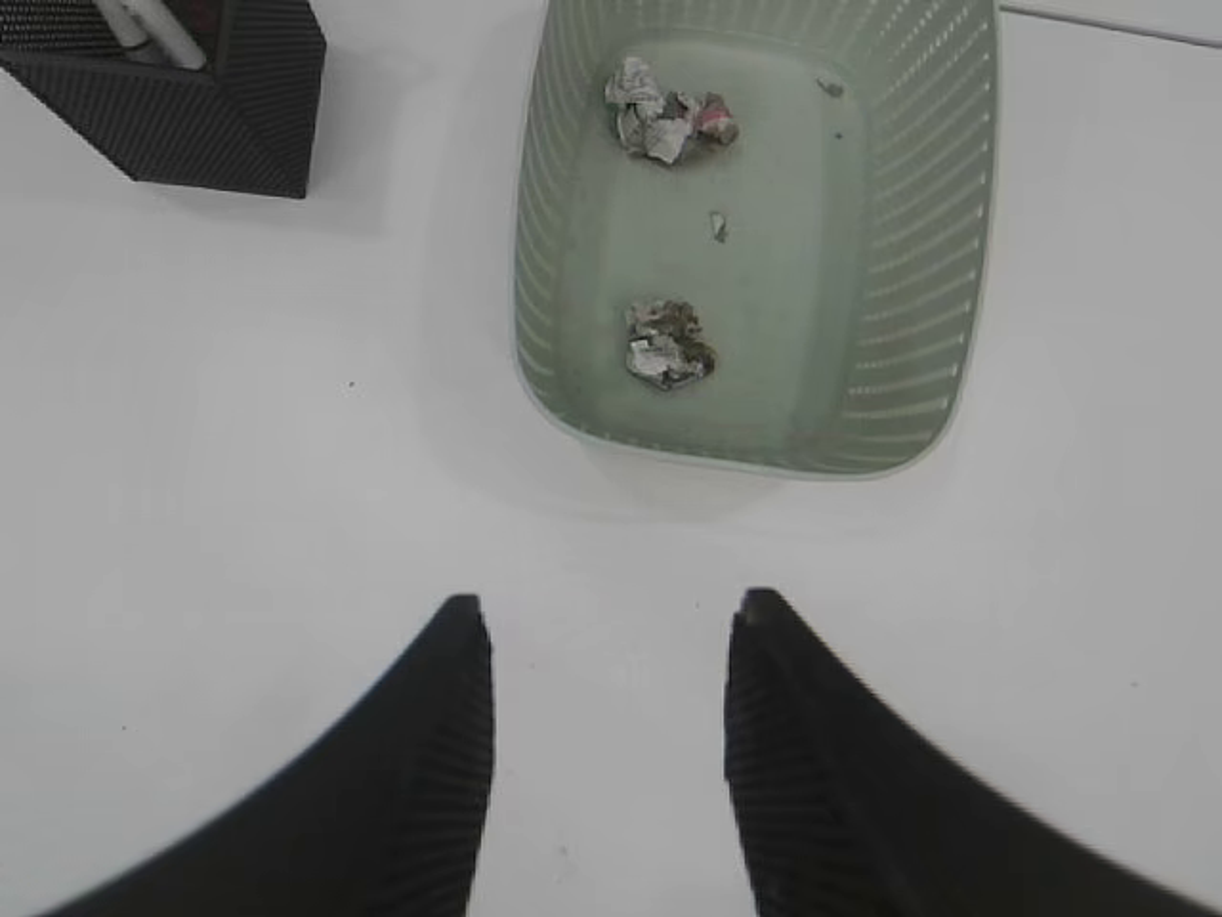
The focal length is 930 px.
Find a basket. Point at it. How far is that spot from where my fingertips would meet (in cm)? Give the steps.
Where the fingertips would meet: pixel (605, 618), depth ≈ 12.1 cm
Basket: pixel (837, 295), depth ≈ 40.0 cm
Ahead = object depth − fingertip depth = 40.0 − 12.1 = 27.9 cm
Right of the fingertips ≈ 9.6 cm
Down from the fingertips ≈ -8.0 cm
Total distance = √(ahead² + right² + down²) = √(27.9² + 9.6² + (-8.0)²) = 30.6 cm
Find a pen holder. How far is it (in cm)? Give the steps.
Pixel: (226, 125)
Edges: (41, 99), (317, 99)
Apparent size = 317 − 41 = 276 px
Real size ≈ 10.3 cm
Distance from the camera = focal length × real size ÷ apparent size = 930 × 10.3 ÷ 276 = 34.7 cm
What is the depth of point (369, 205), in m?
0.395
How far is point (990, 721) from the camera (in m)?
0.384
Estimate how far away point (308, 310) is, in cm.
38.8
